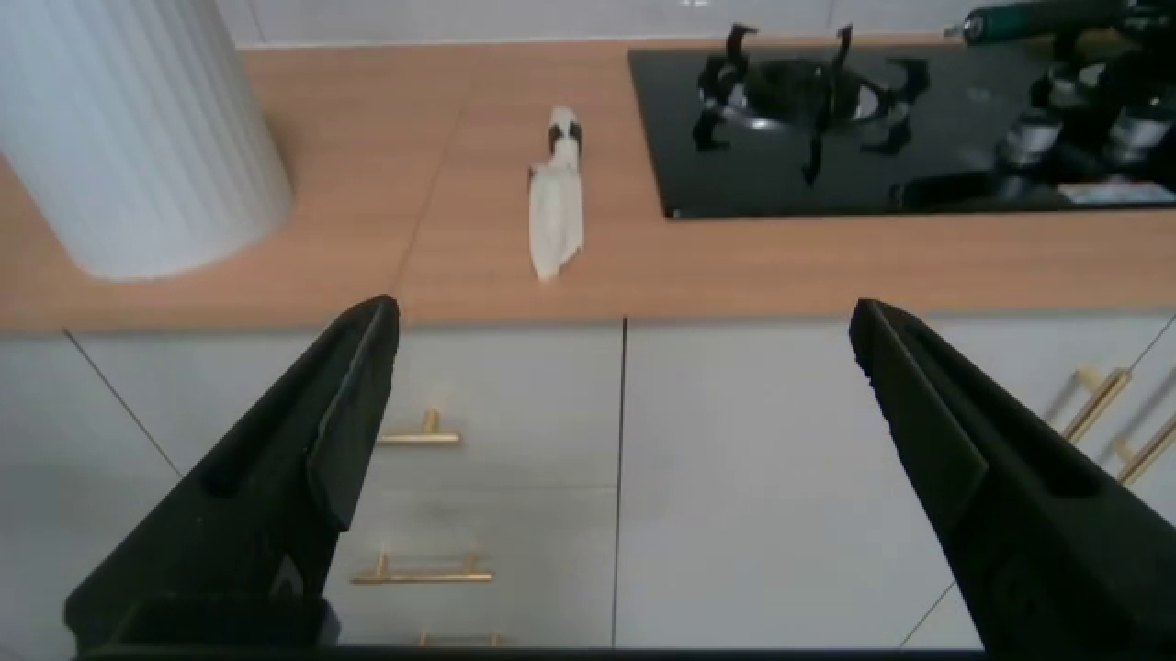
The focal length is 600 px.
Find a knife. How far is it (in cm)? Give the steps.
Pixel: (557, 217)
Endpoints: (528, 194), (583, 194)
Size in pixels = 583 − 528 = 55 px
Actual size ≈ 4.3 cm
Depth = focal length × actual size ÷ size in pixels = 600 × 4.3 ÷ 55 = 46.9 cm
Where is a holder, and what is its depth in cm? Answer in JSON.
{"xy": [127, 127], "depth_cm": 35.2}
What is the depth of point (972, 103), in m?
0.632
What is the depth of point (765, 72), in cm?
64.3
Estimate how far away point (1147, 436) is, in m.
0.533
